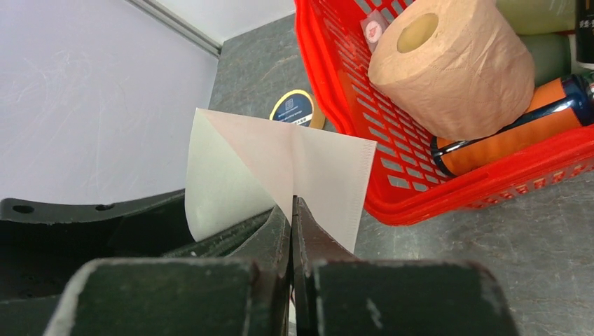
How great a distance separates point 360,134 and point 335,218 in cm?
8.9

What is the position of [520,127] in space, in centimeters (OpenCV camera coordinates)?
(20.4, -3.7, 27.0)

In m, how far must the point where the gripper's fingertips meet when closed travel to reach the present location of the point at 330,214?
0.02

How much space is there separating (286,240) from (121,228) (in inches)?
4.37

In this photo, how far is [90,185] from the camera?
2.160ft

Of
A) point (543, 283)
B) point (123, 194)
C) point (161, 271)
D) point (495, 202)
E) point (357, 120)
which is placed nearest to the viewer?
point (161, 271)

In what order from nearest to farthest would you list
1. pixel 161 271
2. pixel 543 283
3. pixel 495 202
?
pixel 161 271 < pixel 543 283 < pixel 495 202

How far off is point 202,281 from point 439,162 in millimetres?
346

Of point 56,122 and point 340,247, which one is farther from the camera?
point 56,122

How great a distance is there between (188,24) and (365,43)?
607 mm

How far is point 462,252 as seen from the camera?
0.37 meters

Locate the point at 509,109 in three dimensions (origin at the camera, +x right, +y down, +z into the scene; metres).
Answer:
(0.188, -0.052, 0.264)

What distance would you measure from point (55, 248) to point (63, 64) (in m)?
0.65

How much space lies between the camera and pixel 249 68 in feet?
2.42

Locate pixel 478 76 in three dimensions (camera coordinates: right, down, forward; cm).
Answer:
(14.8, -7.5, 24.3)

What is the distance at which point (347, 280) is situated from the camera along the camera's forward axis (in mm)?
32

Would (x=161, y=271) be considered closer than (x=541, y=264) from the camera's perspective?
Yes

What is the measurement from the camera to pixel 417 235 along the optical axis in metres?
0.41

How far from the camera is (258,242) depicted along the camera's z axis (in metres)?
0.09

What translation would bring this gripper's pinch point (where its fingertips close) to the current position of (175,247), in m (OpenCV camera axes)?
(-0.070, 0.029, 0.030)

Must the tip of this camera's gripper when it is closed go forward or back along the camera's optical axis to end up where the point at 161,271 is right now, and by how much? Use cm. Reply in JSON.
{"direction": "back", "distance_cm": 11.6}

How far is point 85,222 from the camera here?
0.15m

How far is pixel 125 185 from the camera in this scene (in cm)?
71.6

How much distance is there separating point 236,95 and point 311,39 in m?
0.49

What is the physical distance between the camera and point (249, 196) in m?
0.14

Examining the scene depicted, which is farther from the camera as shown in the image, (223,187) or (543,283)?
(543,283)

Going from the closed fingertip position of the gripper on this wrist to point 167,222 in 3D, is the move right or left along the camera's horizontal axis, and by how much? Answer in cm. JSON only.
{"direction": "left", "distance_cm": 7.0}
